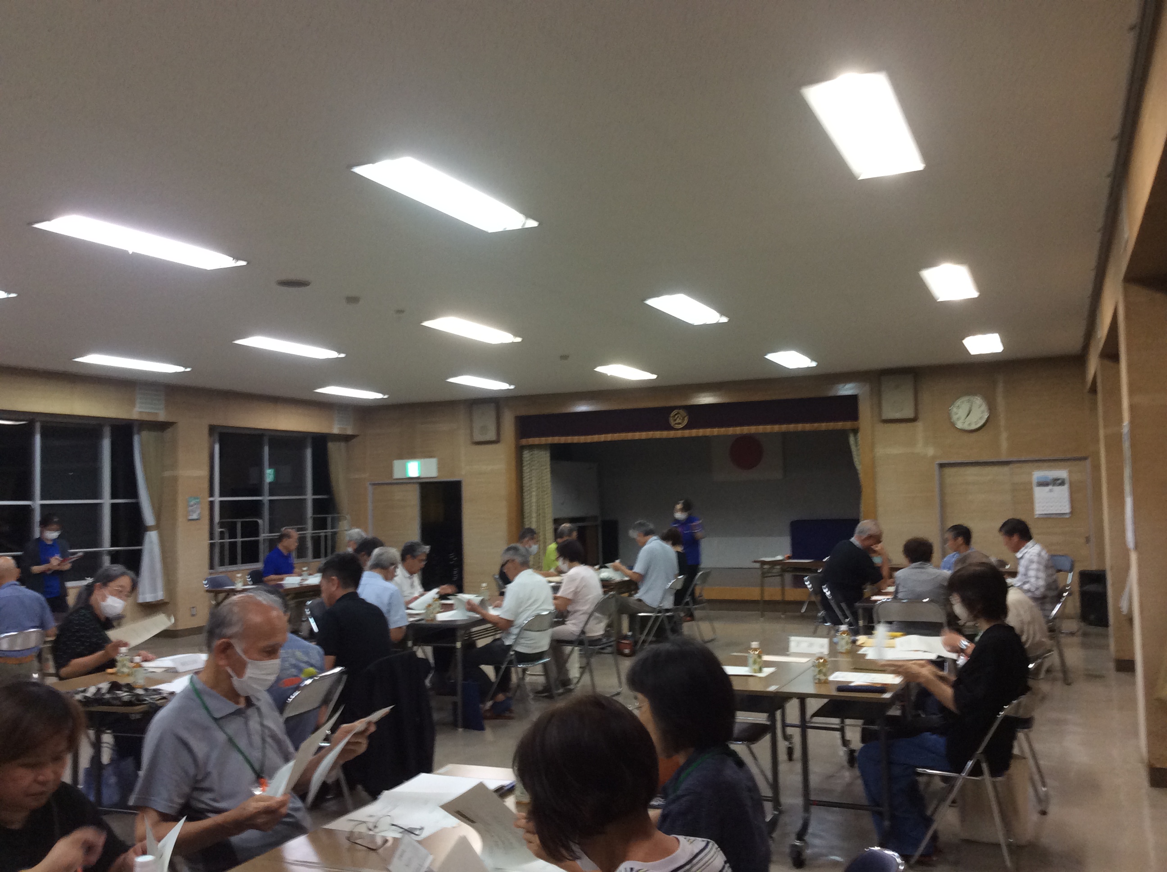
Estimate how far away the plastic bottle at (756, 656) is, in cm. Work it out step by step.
Opposite edges: (755, 641), (755, 675)
Real size: about 14.9 cm
Size in the image = 675 - 641 = 34 px
Focal length: about 1080 px
Distance = focal length * real size / size in the image = 1080 * 14.9 / 34 = 473.3 cm
